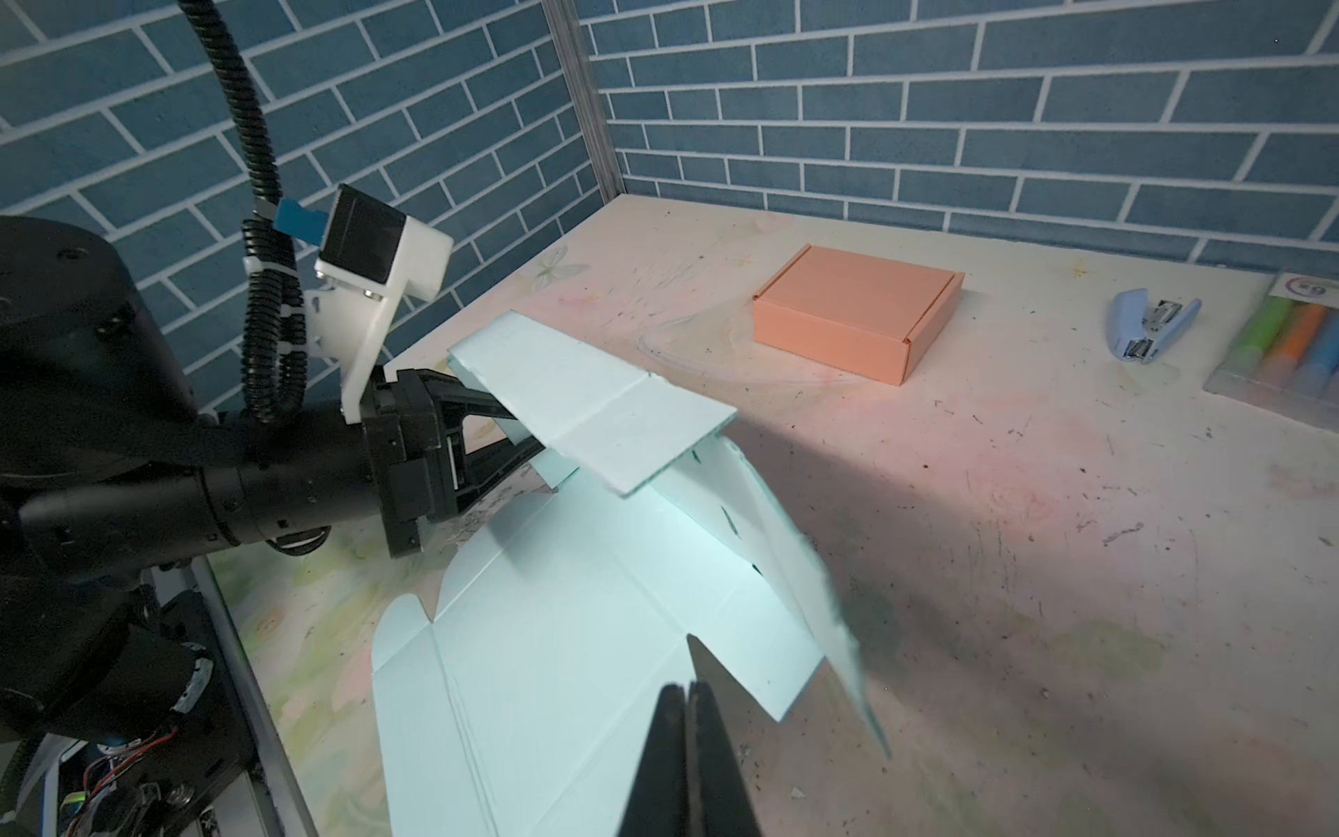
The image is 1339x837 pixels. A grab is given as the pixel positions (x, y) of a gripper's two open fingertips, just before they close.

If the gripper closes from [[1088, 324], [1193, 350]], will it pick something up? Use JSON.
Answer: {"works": true}

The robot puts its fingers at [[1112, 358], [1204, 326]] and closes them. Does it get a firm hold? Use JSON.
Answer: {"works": true}

